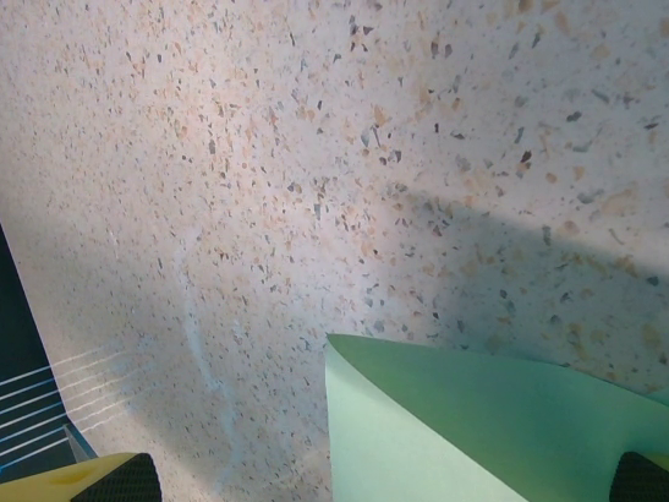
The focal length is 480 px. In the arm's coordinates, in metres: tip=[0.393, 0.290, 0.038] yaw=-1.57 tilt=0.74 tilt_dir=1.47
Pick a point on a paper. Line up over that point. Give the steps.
Paper: at (448, 437)
Going straight down, the gripper lands at: (411, 457)
Gap right in the image ≈ 0.008 m
Gap up in the image ≈ 0.008 m
Image right, in the arm's axes = (cos(yaw), sin(yaw)) = (cos(-1.57), sin(-1.57)) = (0.001, -1.000)
Image up, in the arm's axes = (-sin(yaw), cos(yaw)) = (1.000, 0.001)
Move = gap right × image right + gap up × image up = 0.008 × (0.001, -1.000) + 0.008 × (1.000, 0.001) = (0.008, -0.008) m
Target = tip + move = (0.393, 0.290) + (0.008, -0.008) = (0.401, 0.282) m
Distance to move = √(0.008² + (-0.008)²) = 0.011 m
Lined up already (within 0.02 m)? 0.011 < 0.02, so yes
